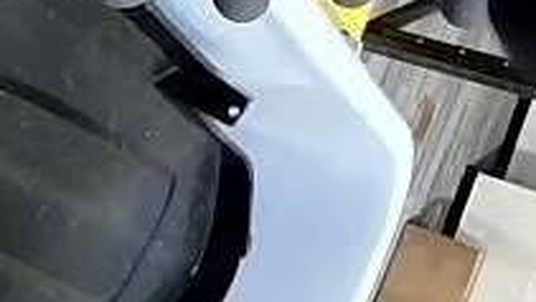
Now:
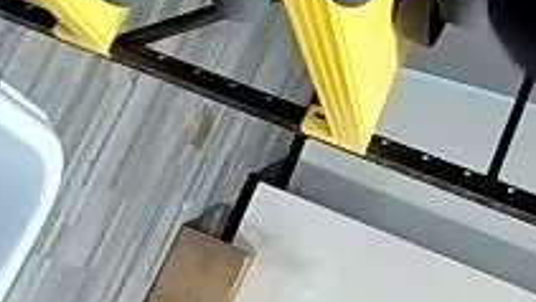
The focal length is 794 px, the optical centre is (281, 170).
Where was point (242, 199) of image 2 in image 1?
[461, 192]
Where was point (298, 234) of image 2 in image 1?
[528, 228]
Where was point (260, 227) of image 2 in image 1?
[485, 221]
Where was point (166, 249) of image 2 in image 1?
[393, 246]
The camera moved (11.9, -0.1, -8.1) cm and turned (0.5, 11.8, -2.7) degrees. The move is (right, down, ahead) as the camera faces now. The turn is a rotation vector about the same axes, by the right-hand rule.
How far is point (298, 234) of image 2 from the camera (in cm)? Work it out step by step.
Match in image 1: (528, 228)
Lens distortion: small
Corrected for the turn = (528, 228) rotated by (-0.5, -11.8, 2.7) degrees = (354, 240)
Disparity in x = 354 - 298 = 56 px
Pixels from centre = 354 - 281 = 73 px
Depth = (focal length * move right - pixels from centre * move ahead) / disparity = (794 * 11.9 - 73 * (-8.1)) / 56 = (9448.6 - (-591.3)) / 56 = 10039.9 / 56 = 179.3 cm
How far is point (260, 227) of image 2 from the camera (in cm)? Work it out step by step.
Match in image 1: (485, 221)
Lens distortion: small
Corrected for the turn = (485, 221) rotated by (-0.5, -11.8, 2.7) degrees = (315, 232)
Disparity in x = 315 - 260 = 55 px
Pixels from centre = 315 - 281 = 34 px
Depth = (focal length * move right - pixels from centre * move ahead) / disparity = (794 * 11.9 - 34 * (-8.1)) / 55 = (9448.6 - (-275.4)) / 55 = 9724 / 55 = 176.8 cm
